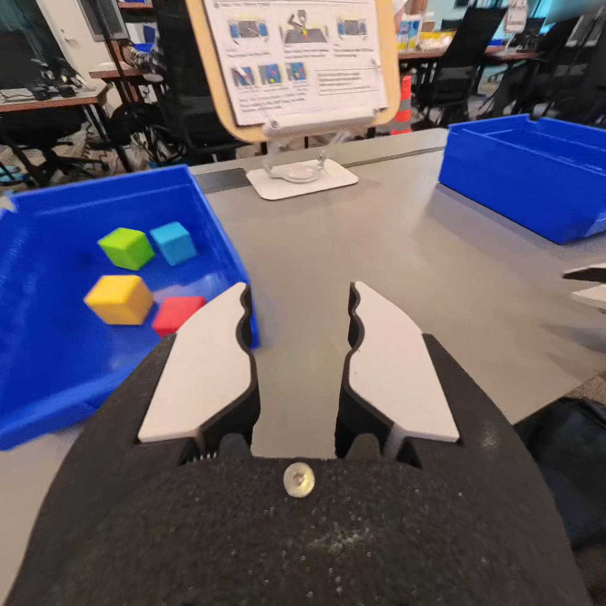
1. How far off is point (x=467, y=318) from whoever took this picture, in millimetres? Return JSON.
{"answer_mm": 297}
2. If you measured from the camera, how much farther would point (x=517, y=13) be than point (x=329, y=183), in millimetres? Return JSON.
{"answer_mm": 2193}
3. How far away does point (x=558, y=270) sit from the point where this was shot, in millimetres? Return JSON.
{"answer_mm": 351}
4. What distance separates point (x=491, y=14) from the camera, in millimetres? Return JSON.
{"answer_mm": 2050}
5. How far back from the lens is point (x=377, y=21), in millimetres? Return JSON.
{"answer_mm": 432}
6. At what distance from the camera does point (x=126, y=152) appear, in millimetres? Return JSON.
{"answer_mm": 2380}
